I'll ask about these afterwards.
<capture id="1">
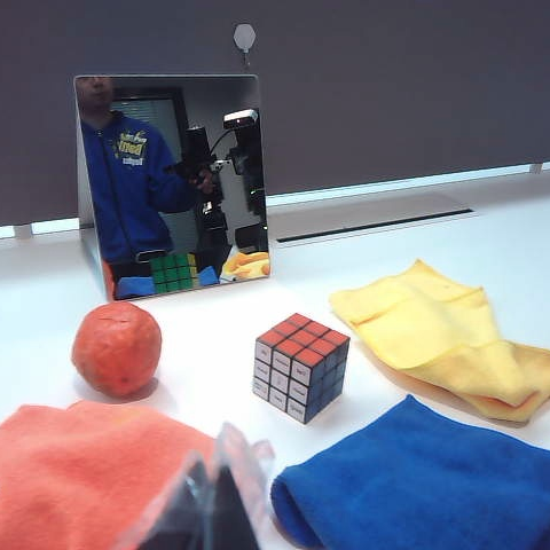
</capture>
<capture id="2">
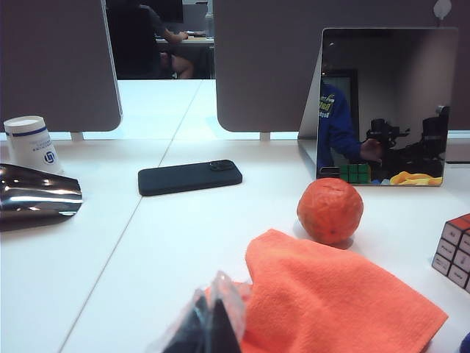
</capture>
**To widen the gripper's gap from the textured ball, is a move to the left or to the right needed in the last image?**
Left.

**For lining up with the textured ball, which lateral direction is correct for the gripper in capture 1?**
Left.

